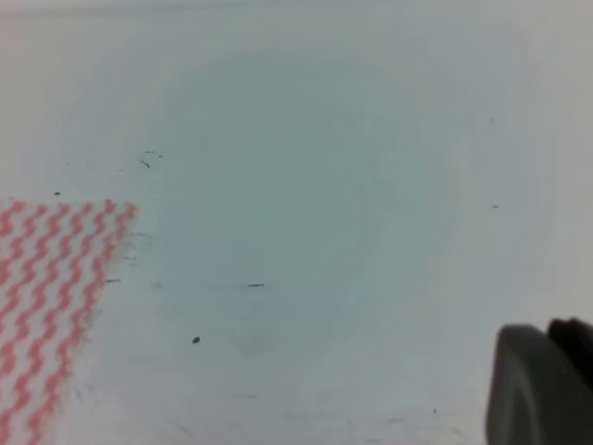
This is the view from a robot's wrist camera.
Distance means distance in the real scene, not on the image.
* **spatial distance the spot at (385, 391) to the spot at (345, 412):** 2 cm
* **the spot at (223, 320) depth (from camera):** 33 cm
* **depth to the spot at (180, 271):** 35 cm
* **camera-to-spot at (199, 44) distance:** 51 cm
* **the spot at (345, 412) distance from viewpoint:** 29 cm
